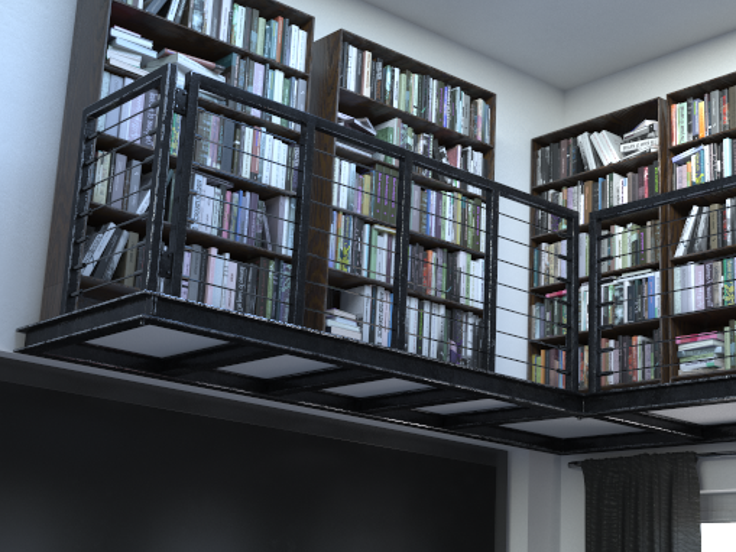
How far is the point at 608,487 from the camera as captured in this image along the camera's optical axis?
645 centimetres

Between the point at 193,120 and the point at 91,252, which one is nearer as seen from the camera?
the point at 193,120

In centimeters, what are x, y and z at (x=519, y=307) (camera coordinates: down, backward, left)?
(17, -685, -81)

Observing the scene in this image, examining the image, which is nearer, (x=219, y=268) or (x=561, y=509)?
(x=219, y=268)

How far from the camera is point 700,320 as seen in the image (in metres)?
6.18

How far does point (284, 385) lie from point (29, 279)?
1.19 metres

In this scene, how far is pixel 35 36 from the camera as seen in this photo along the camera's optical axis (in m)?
5.18

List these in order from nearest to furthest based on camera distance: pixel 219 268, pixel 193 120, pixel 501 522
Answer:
pixel 193 120 → pixel 219 268 → pixel 501 522

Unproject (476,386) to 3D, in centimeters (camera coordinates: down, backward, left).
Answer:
(45, -521, -44)

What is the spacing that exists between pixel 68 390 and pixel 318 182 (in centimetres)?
148

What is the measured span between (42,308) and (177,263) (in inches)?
35.6

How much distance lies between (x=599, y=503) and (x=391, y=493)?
1.10 metres

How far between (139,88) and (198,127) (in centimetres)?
73

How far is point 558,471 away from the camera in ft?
22.4

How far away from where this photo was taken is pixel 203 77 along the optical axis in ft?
14.9

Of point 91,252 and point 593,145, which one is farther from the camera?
point 593,145

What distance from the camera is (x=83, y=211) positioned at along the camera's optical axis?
4748mm

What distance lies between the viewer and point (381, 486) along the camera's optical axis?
6151 millimetres

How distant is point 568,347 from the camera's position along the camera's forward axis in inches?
222

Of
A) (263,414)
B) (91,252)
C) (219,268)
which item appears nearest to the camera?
(91,252)

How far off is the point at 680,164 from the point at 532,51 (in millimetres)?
1074

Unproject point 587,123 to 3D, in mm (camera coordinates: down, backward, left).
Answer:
(-812, -6858, -1168)

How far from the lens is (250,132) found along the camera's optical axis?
5493 millimetres
